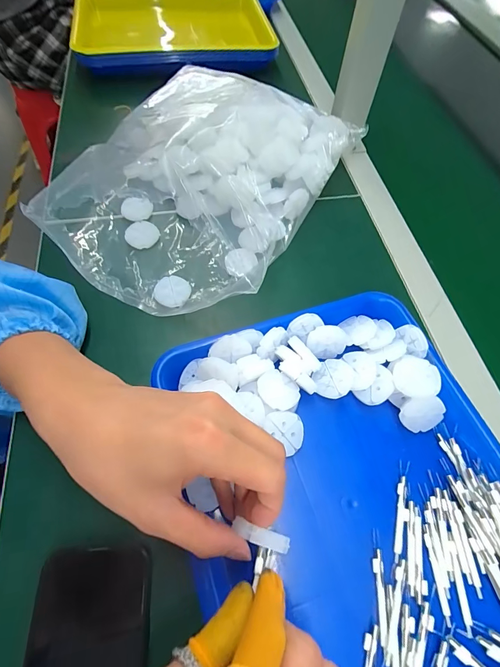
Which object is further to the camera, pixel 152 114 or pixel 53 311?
pixel 152 114

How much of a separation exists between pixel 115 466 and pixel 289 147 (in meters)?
0.406

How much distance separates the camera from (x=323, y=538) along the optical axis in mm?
256

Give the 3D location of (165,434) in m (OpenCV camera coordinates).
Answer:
(-0.044, 0.052, 0.179)

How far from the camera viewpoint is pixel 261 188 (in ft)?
1.375

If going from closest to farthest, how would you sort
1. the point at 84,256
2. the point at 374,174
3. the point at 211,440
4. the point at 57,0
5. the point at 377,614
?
the point at 211,440 → the point at 377,614 → the point at 84,256 → the point at 374,174 → the point at 57,0

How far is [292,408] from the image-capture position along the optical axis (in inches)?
11.12

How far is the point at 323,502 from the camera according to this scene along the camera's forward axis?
0.266 m

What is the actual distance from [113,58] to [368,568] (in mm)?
763

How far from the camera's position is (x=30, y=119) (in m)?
1.134

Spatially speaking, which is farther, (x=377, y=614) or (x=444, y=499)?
(x=444, y=499)

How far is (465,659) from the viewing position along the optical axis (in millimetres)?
221

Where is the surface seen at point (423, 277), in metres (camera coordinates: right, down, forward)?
(0.292, -0.095, 0.580)

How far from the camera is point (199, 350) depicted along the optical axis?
30.4cm

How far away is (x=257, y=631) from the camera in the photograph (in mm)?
157

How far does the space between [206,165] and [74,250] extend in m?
0.191

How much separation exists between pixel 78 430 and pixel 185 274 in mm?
218

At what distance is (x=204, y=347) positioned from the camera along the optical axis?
11.95 inches

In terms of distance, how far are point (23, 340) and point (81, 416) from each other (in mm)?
96

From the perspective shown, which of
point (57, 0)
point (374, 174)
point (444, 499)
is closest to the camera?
point (444, 499)

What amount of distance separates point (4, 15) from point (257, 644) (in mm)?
1335

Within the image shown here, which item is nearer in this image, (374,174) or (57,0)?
(374,174)

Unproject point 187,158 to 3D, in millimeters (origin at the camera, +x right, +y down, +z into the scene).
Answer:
(-78, -220, 435)
